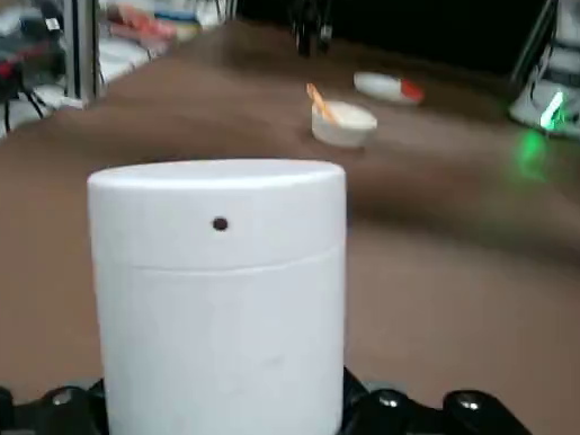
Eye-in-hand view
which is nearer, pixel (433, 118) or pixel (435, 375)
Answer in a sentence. From the camera's viewpoint, the closer of pixel (433, 118) and pixel (435, 375) is pixel (435, 375).
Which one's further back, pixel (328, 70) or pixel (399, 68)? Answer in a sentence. Between pixel (399, 68) and pixel (328, 70), the one that lies farther from the camera is pixel (399, 68).
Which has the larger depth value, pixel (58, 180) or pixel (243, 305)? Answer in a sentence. In terms of distance to the camera, between pixel (58, 180) and pixel (243, 305) the larger belongs to pixel (58, 180).
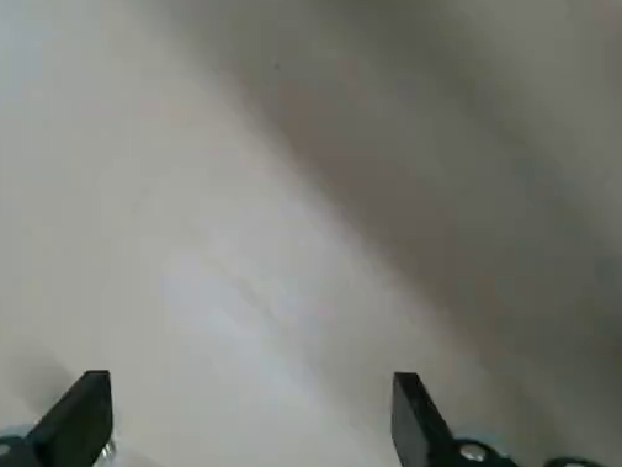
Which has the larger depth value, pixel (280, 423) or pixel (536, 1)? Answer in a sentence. In terms of distance to the camera, between pixel (280, 423) and pixel (536, 1) the larger belongs to pixel (280, 423).
